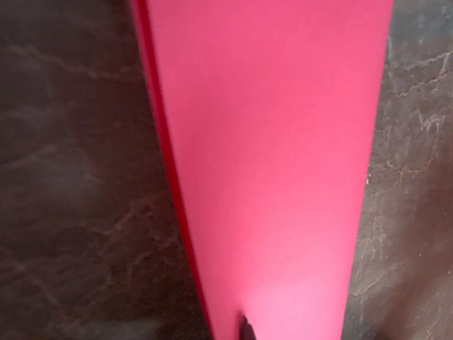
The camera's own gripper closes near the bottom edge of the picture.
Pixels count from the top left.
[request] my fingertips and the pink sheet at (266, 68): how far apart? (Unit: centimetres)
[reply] 9.1 centimetres
